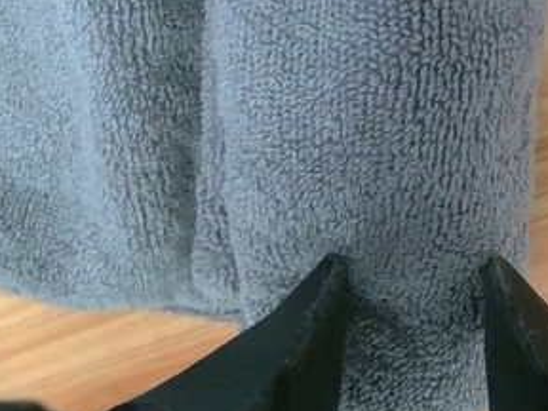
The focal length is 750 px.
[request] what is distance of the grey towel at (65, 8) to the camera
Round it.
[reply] About 16 cm.
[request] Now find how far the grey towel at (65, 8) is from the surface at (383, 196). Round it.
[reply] Looks like 7 cm.
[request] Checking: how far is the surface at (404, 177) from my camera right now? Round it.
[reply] Approximately 14 cm.
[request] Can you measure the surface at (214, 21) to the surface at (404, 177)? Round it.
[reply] 5 cm or so.
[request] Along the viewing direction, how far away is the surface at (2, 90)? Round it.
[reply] Close to 17 cm.
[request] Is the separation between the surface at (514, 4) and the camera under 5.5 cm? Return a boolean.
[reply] false
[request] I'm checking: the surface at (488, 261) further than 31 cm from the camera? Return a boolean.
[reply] false
